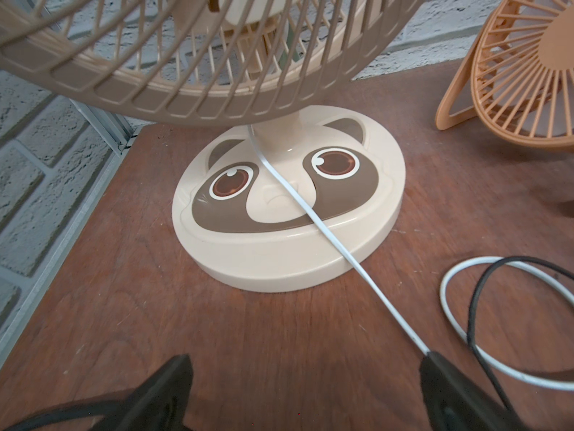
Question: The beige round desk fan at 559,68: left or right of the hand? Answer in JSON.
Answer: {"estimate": "right"}

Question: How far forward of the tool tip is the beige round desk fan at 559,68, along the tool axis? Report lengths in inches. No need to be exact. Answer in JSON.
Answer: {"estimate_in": 5}

